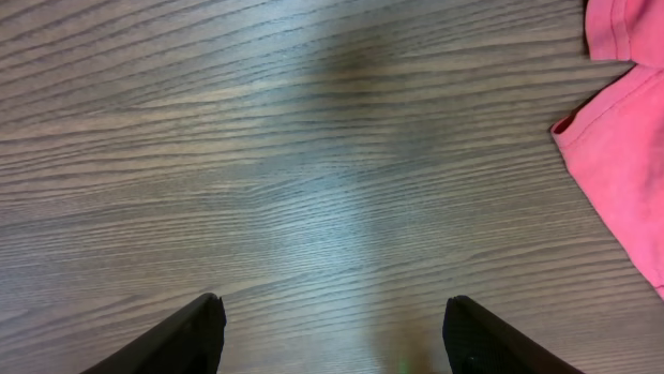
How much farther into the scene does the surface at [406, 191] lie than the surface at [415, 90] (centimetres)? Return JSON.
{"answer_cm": 3.5}
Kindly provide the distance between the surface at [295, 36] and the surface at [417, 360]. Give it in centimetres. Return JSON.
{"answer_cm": 32.1}
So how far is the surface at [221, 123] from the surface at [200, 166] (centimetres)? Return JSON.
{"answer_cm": 3.8}
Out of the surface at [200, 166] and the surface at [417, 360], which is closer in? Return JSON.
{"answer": "surface at [200, 166]"}
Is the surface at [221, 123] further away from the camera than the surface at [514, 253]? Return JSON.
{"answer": false}
